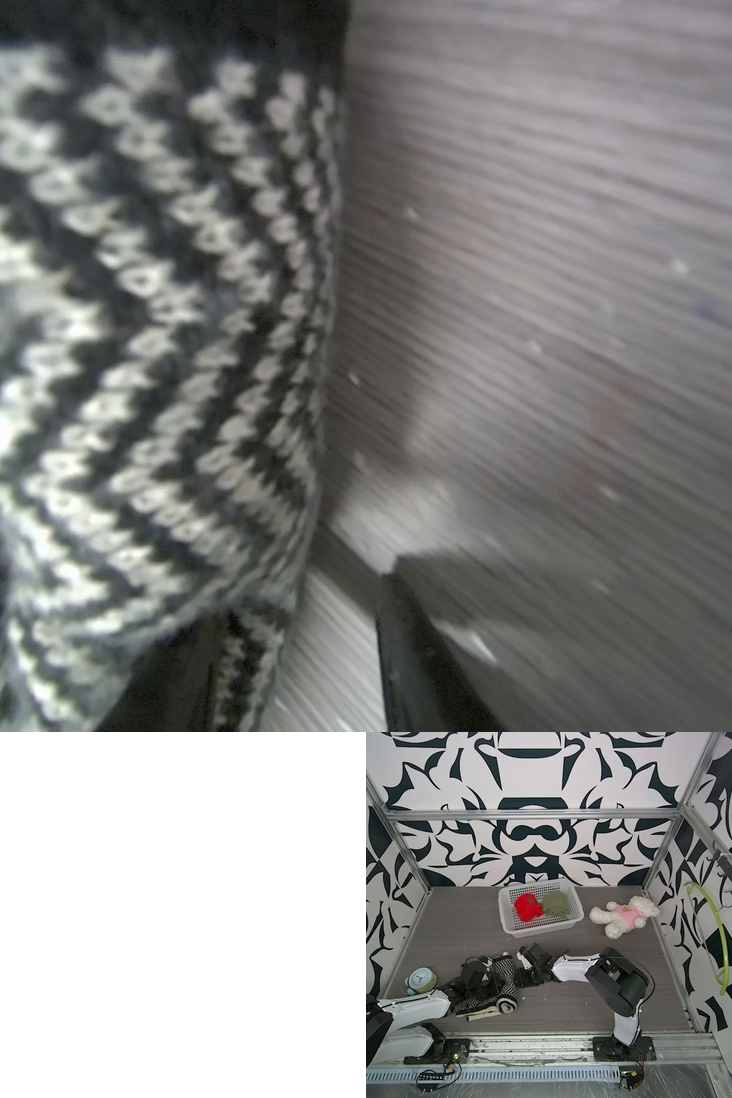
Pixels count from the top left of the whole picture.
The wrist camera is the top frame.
does the gripper need to shift left to line up with the knit @ <124, 308>
A: Yes B: No
A
gripper cam: up or down to line up with the knit @ <124, 308>?
A: up B: down
A
